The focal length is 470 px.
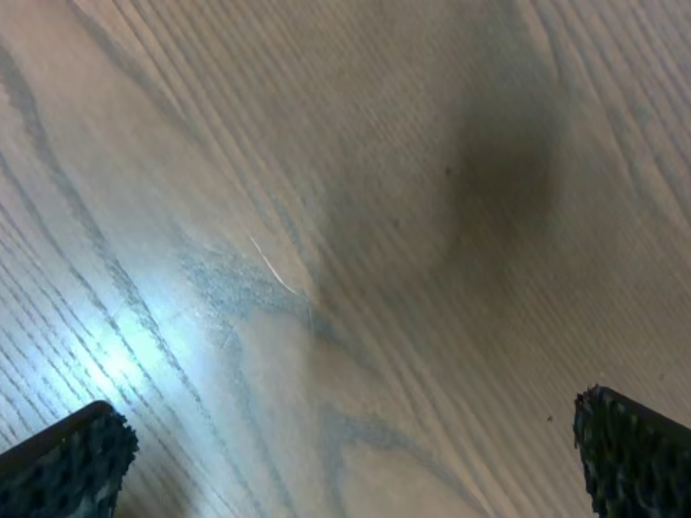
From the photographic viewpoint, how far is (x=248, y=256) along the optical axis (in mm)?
238

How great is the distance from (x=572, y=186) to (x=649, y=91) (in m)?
0.078

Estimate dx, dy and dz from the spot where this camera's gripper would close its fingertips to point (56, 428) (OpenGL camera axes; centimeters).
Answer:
(-4.8, 0.5, 1.7)

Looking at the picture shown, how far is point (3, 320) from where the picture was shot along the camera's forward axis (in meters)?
0.221

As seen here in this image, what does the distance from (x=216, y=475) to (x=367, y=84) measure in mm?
216

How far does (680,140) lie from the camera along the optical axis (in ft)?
0.903

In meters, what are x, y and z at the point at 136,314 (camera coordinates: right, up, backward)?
(-0.103, -0.027, -0.229)

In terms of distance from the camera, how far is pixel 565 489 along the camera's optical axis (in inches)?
10.01

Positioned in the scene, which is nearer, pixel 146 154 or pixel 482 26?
pixel 146 154

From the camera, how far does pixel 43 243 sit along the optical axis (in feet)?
0.738

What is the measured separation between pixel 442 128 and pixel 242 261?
0.129 m

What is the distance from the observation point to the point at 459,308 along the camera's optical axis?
0.251 meters

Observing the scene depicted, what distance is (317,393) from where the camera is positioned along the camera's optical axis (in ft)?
0.783

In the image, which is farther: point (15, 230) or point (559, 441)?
point (559, 441)

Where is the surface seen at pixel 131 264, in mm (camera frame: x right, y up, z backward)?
(-105, -2, -230)

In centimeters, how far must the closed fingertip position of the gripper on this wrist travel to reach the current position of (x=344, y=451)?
15.8

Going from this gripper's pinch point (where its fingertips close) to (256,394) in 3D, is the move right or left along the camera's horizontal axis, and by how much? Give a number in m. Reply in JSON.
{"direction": "left", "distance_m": 0.044}

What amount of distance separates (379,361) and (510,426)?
8.1 centimetres

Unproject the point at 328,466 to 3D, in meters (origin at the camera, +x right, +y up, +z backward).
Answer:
(-0.008, -0.106, -0.238)

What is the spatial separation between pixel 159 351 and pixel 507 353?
0.182 meters

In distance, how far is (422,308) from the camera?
9.78 inches

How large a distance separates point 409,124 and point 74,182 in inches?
6.82

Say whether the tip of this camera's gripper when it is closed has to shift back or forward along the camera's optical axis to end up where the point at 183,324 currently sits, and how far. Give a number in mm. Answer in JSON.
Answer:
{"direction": "forward", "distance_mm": 136}

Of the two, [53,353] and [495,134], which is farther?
[495,134]

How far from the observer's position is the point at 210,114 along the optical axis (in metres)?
0.239
